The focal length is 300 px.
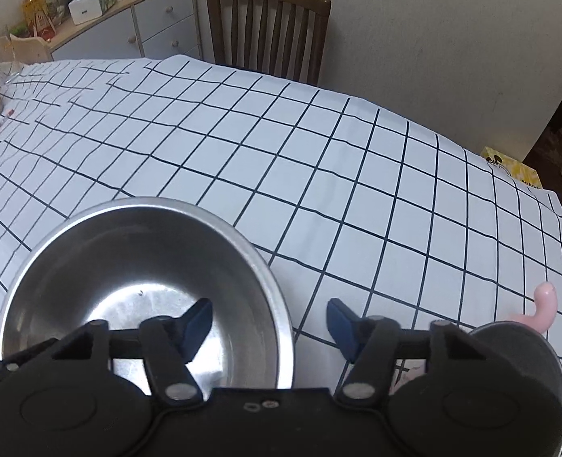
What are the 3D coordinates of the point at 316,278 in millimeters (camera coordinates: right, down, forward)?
(25, 35, 211)

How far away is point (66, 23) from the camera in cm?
53.1

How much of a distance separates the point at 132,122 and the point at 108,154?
0.053 metres

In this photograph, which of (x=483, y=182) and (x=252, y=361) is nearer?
(x=252, y=361)

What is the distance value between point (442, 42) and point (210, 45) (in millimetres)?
823

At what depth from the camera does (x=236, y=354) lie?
0.570 ft

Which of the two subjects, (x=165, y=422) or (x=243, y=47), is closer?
(x=165, y=422)

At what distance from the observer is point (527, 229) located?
0.244m

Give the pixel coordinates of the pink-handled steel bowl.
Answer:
[520, 348]

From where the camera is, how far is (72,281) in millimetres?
171

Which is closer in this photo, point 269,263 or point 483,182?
point 269,263

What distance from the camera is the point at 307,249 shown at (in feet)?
0.733

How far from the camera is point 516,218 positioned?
0.251m

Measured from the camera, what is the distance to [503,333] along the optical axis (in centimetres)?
12.0

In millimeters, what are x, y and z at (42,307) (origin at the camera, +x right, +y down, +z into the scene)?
(-162, 53, 152)

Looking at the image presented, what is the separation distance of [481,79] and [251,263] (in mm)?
966

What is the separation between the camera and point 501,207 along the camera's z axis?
258 millimetres

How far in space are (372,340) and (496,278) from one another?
0.214 meters
